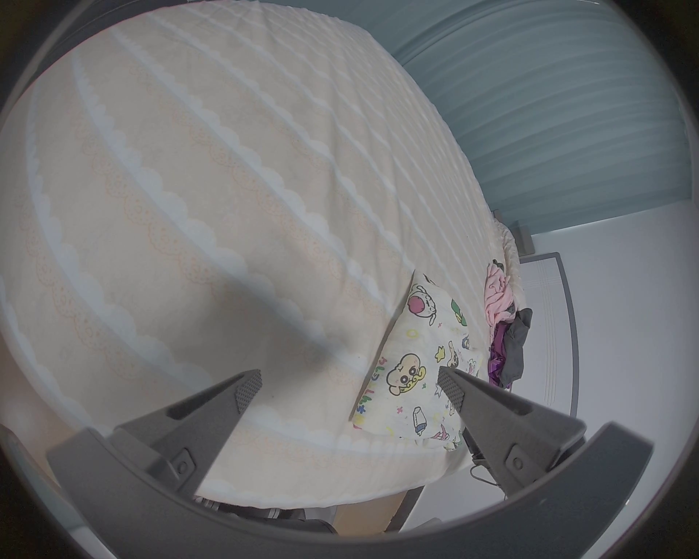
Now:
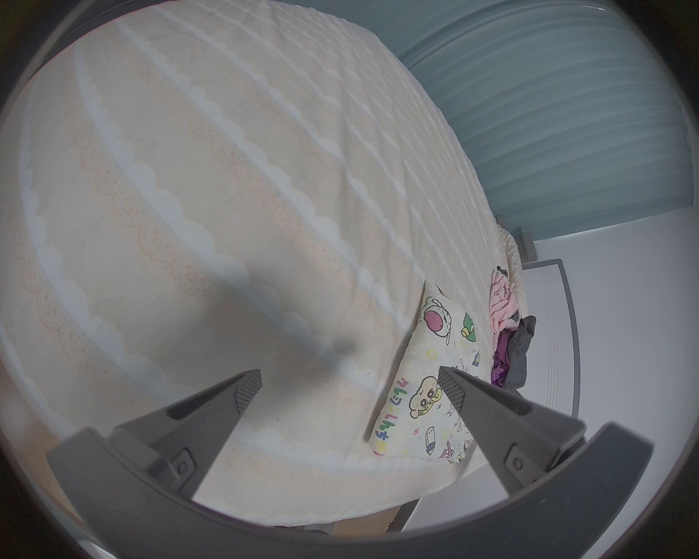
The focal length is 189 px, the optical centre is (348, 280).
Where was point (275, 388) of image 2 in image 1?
[270, 367]
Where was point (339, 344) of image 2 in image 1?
[330, 329]
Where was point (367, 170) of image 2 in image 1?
[356, 168]
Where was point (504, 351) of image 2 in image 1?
[500, 343]
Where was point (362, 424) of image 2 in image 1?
[351, 404]
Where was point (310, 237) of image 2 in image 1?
[302, 231]
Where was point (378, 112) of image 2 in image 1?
[368, 111]
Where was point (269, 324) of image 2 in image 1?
[265, 309]
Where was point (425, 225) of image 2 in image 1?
[414, 219]
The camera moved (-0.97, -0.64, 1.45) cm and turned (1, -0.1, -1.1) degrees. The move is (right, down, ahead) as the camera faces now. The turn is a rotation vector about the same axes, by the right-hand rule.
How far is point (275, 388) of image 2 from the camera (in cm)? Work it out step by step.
Match in image 1: (270, 367)
Lens distortion: too large to triangulate
Depth ≈ 10.9 cm
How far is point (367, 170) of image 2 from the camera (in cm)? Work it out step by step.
Match in image 1: (356, 168)
Lens distortion: too large to triangulate
Depth ≈ 20.6 cm
